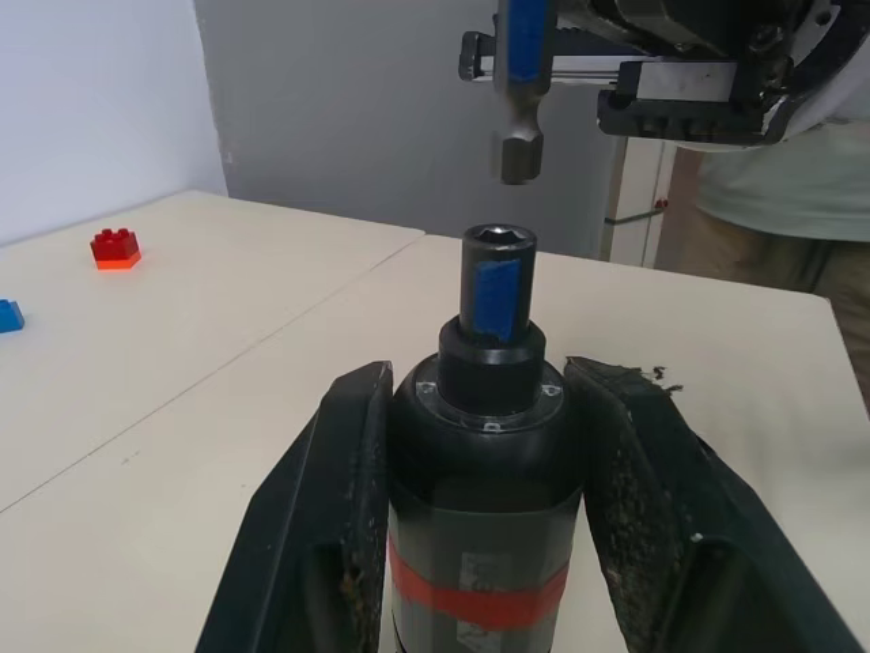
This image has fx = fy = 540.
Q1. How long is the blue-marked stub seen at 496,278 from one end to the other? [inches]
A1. 0.4 inches.

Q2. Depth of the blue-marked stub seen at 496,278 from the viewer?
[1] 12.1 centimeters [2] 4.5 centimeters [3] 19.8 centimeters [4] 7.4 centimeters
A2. [4] 7.4 centimeters

